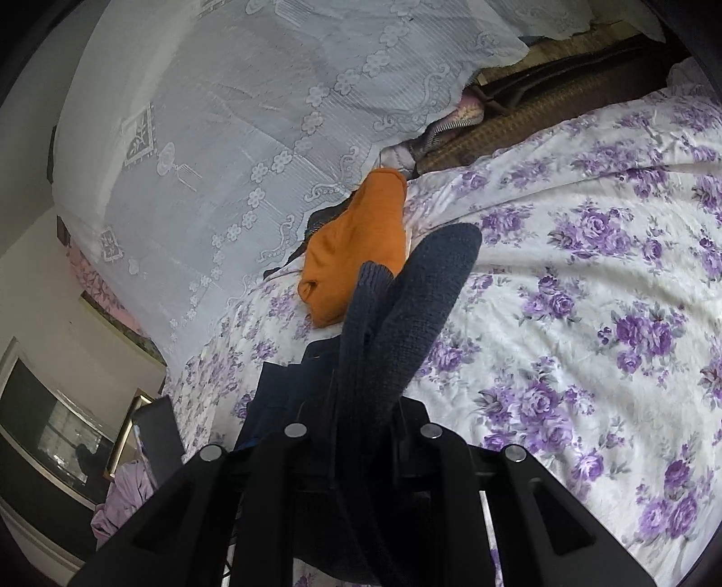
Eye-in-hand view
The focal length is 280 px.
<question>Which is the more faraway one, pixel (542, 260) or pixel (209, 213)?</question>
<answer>Pixel (209, 213).</answer>
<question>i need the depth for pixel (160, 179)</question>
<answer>52.5 cm.</answer>
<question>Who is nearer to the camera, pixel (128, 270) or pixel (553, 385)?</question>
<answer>Pixel (553, 385).</answer>
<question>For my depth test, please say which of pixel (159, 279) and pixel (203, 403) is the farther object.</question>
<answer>Pixel (159, 279).</answer>
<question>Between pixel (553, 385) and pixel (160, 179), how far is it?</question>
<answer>85.0 cm.</answer>
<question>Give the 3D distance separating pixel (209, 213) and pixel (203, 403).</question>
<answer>46.2 cm.</answer>
